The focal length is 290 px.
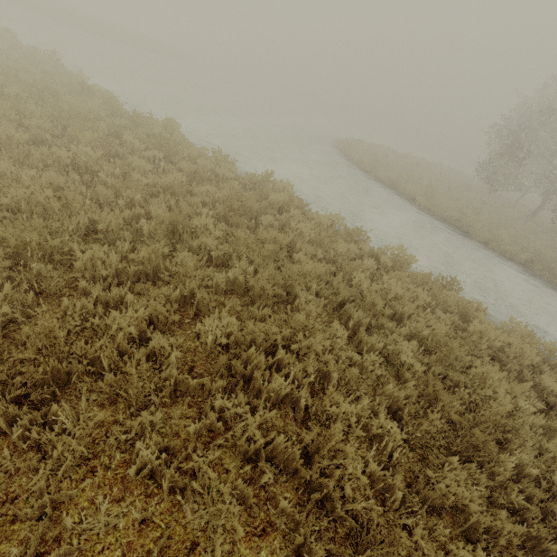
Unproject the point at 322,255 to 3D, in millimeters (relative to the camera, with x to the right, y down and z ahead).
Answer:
(968, -487, 6279)

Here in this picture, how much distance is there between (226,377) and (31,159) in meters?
5.53

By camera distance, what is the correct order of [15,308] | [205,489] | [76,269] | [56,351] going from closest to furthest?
[205,489]
[56,351]
[15,308]
[76,269]

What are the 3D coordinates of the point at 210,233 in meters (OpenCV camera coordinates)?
(-1.34, -0.89, 5.75)

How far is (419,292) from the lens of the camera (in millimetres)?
5983

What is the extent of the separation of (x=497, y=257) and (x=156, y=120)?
14427mm

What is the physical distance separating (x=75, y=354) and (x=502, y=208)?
26.5 m

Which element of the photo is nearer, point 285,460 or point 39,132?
point 285,460

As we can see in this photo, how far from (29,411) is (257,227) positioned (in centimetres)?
512

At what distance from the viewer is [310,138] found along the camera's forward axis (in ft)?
72.1

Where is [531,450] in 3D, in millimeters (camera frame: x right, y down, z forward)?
(3399, 2318, 3825)

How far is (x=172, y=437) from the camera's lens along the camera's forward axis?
113 inches

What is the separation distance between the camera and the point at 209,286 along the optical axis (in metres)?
4.59

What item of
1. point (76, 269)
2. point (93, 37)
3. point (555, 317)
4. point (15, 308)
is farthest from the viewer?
point (93, 37)

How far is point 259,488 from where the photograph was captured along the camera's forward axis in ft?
9.06

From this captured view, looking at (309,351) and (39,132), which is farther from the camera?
(39,132)

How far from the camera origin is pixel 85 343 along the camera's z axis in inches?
133

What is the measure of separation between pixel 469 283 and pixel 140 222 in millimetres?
9431

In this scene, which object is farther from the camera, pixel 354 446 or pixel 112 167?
pixel 112 167

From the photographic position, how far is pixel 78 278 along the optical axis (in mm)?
4064

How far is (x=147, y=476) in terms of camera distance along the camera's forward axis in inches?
98.7

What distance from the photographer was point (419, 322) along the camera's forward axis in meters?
5.21
